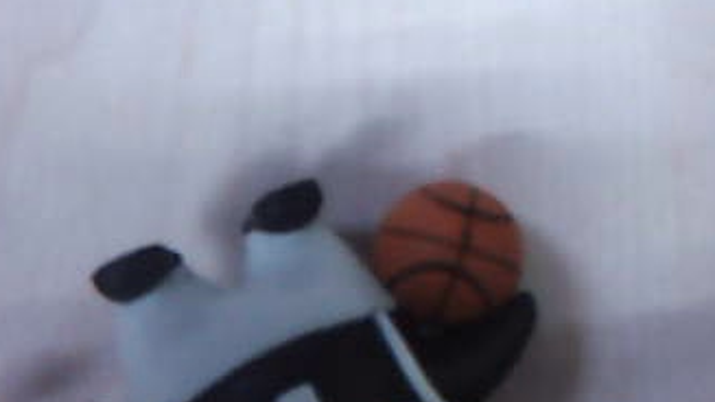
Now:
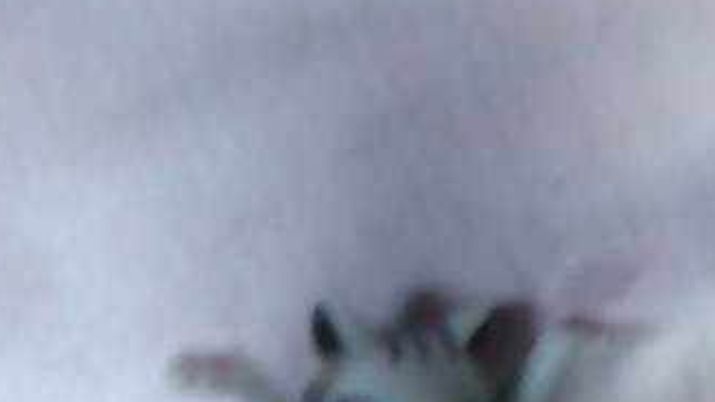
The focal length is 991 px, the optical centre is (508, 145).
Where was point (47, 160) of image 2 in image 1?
[673, 278]
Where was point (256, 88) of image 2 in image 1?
out of view
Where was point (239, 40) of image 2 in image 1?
out of view
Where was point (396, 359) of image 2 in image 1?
out of view
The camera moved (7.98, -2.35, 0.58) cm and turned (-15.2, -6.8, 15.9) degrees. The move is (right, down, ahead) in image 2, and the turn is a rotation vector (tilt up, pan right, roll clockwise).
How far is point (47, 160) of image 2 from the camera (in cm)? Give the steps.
Match in image 1: (673, 278)
Lens distortion: small
Without the rotation = (673, 278) rotated by (15.2, 6.8, -15.9) degrees = (792, -52)
Shift in x = 792 - 47 = 745 px
Pixels from centre = 792 - 508 = 284 px
Depth = (focal length · move right - pixels from centre · move ahead) / shift = (991 · 7.98 - 284 · 0.58) / 745 = (7908.18 - 164.72) / 745 = 7743.46 / 745 = 10.4 cm
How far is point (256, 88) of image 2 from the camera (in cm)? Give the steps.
Match in image 1: out of view, so can't triangulate
Depth ≈ 10.3 cm
